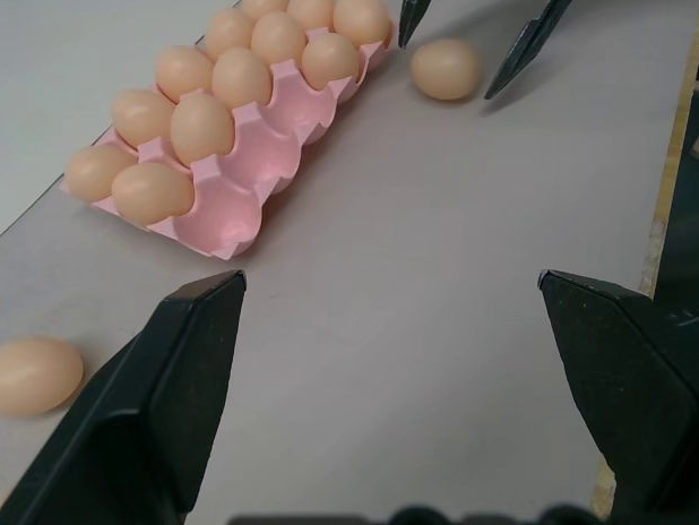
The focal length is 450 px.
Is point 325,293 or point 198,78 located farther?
point 198,78

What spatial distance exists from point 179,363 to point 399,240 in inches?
7.92

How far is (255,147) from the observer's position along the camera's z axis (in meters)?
0.276

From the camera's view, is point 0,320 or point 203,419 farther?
point 0,320

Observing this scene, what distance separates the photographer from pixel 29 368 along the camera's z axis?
8.17 inches

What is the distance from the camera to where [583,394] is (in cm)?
8.6

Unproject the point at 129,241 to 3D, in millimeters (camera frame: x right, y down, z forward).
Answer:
(-141, -13, 284)

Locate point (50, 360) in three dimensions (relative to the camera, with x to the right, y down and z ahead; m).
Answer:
(-0.144, 0.047, 0.212)

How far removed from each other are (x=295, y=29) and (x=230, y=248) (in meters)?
0.169

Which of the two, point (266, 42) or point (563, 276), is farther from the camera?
point (266, 42)

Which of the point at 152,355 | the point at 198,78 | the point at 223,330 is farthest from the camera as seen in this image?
the point at 198,78

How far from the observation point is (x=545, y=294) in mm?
105

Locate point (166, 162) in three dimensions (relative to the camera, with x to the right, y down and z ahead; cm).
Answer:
(-11.2, -6.1, 27.2)

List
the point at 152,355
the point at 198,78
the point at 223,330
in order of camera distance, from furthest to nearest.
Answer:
1. the point at 198,78
2. the point at 223,330
3. the point at 152,355

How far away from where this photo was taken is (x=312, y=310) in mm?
241

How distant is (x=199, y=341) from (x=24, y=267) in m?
0.281

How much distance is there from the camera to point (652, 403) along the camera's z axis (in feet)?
0.217

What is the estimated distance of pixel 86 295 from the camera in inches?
10.52

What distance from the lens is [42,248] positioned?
29.1cm

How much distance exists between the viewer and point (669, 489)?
63 mm

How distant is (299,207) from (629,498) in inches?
9.32

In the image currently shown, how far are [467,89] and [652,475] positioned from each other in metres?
0.270

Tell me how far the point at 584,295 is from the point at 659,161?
0.245 meters
